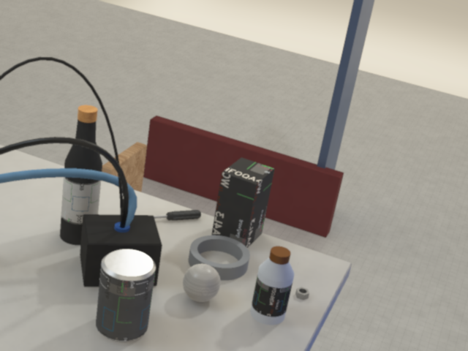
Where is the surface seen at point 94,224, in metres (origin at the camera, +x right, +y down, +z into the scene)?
(-0.215, 0.075, 1.213)

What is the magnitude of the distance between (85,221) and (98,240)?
5.9cm

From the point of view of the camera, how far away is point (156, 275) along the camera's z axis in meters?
1.215

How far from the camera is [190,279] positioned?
46.47 inches

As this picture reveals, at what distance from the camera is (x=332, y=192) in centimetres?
329.4

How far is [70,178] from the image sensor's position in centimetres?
124.6

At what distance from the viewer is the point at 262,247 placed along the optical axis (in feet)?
4.532

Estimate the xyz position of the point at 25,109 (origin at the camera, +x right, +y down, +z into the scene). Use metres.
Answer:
(-1.090, -0.346, 4.114)

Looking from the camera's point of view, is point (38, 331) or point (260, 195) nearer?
point (38, 331)

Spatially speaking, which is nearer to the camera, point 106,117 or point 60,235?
point 106,117

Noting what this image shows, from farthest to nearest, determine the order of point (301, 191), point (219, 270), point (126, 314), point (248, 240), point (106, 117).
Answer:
point (301, 191)
point (248, 240)
point (219, 270)
point (106, 117)
point (126, 314)

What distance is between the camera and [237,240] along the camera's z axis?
1341 mm

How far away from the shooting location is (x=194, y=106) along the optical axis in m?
4.519

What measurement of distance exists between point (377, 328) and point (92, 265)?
1872 mm

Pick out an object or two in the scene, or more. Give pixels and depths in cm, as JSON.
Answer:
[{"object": "box", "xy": [243, 201], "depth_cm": 132.2}, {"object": "bottle", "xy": [273, 287], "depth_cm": 115.4}]

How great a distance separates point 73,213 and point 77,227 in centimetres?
2.6

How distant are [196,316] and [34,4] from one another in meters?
5.108

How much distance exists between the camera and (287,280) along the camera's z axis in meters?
1.153
